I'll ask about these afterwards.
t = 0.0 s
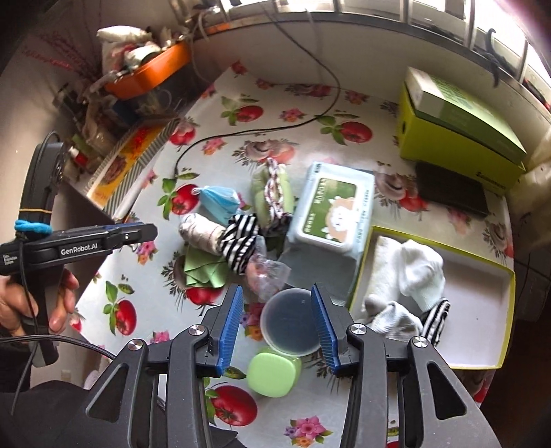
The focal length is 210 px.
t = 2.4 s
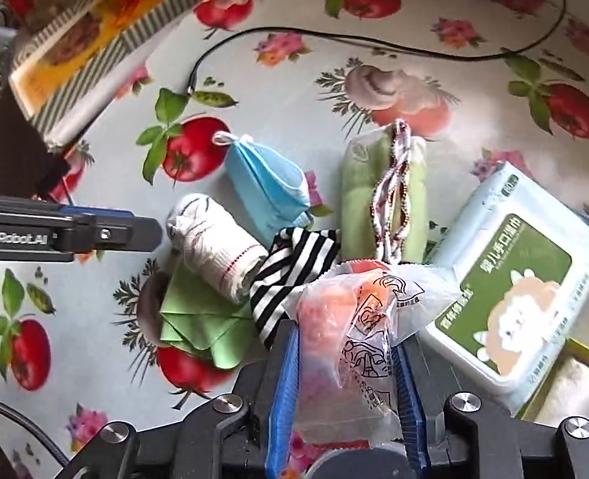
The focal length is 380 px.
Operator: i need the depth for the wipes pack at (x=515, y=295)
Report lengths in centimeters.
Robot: 16.7 centimetres
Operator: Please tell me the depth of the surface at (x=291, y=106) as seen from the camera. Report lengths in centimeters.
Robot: 31.7 centimetres
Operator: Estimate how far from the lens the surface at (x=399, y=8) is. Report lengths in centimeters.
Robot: 34.8 centimetres
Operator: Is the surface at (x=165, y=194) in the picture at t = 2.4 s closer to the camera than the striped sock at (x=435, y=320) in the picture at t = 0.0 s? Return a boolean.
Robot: false
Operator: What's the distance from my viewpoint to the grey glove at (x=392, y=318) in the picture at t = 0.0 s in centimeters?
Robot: 17.5 centimetres
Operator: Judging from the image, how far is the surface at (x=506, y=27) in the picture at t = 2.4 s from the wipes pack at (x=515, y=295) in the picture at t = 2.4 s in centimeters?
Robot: 32.5 centimetres
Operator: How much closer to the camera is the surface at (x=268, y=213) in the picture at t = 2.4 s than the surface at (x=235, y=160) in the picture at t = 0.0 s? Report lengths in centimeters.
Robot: 12.5 centimetres
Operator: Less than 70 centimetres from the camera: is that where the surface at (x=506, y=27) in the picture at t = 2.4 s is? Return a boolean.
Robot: true
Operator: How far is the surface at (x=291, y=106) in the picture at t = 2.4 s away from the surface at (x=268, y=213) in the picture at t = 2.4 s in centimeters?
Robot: 11.6 centimetres
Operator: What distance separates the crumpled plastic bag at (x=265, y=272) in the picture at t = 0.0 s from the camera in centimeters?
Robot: 24.4 centimetres
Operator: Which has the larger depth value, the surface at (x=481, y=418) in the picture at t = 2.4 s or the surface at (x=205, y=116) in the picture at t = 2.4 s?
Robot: the surface at (x=205, y=116) in the picture at t = 2.4 s
